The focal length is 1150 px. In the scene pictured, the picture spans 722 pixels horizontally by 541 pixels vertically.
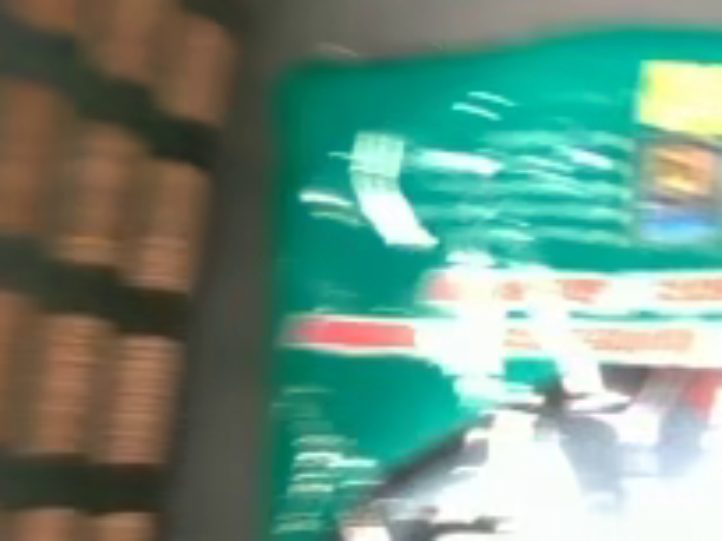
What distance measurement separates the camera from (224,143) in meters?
0.259

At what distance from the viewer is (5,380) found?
0.207m

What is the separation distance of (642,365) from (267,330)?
0.259 ft

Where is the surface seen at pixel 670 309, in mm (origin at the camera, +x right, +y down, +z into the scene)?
(61, 8, 223)

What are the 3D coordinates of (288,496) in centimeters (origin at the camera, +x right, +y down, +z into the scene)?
(-1.5, 4.8, 23.8)

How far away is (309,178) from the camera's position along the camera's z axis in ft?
0.826

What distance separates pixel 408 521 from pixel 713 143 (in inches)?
3.79

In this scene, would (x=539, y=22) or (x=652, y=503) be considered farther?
(x=539, y=22)

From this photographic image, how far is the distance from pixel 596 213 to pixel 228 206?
0.261ft

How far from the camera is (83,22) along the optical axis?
0.747ft

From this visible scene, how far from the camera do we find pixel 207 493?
242 mm

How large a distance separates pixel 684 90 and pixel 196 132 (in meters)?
0.103

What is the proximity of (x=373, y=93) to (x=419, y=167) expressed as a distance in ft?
0.065

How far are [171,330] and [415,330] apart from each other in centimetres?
5.2

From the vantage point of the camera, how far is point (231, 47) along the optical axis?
0.259 m

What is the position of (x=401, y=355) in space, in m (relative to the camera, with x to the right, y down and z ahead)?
(0.009, 0.018, 0.237)

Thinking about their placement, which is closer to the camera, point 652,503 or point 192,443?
point 652,503

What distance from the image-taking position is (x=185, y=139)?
252 mm

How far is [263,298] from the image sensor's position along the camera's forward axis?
24.9 cm

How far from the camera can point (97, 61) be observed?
0.230 meters
